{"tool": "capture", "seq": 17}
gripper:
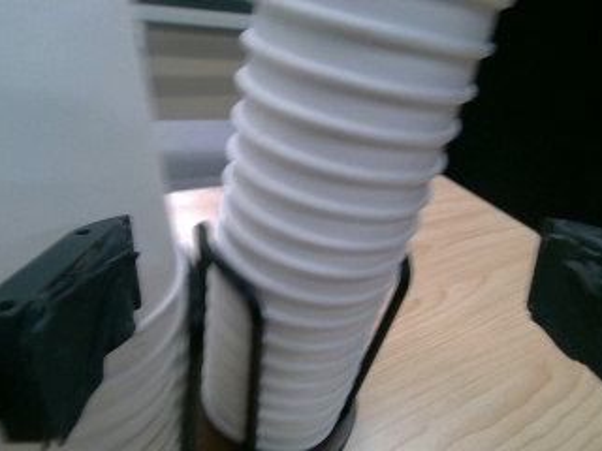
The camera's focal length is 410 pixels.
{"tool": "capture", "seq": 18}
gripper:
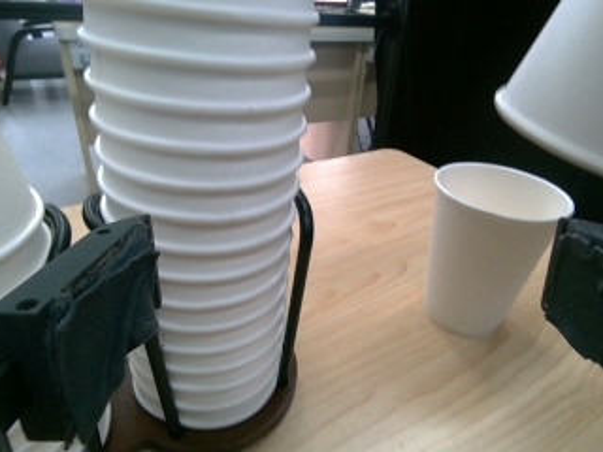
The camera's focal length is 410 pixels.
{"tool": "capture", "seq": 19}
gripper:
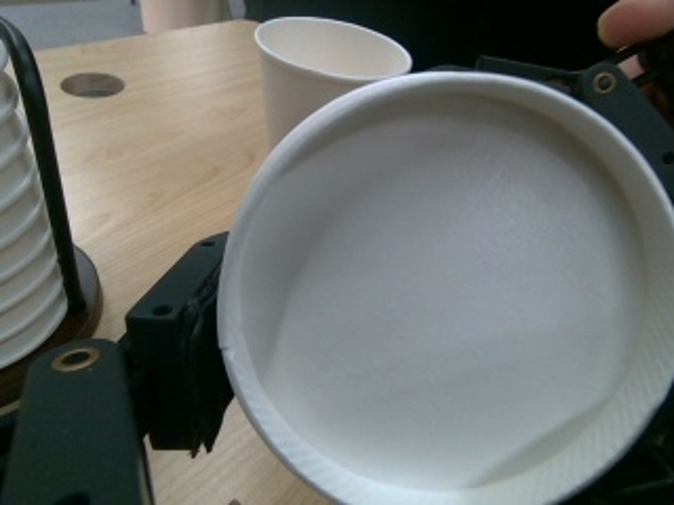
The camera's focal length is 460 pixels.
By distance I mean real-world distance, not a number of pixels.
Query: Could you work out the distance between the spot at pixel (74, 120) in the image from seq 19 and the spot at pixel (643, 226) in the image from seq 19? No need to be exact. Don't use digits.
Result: fifteen inches
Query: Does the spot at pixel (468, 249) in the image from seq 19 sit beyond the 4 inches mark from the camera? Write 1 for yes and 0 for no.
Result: 0
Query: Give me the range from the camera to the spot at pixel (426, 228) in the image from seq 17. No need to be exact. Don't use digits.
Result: nineteen inches
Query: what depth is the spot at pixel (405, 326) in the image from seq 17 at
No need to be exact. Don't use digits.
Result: fourteen inches
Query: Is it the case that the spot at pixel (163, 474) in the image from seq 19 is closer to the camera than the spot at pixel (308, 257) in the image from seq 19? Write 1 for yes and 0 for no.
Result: 0
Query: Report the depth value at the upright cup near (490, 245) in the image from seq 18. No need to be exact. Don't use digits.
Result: ten inches
